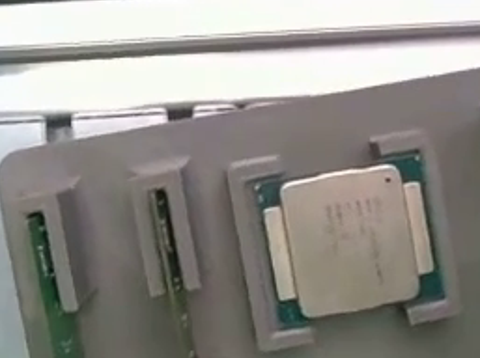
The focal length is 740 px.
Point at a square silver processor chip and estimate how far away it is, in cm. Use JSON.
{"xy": [344, 217], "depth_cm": 22.4}
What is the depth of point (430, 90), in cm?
24.0
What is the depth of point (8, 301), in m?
0.241
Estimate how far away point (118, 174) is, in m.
0.236
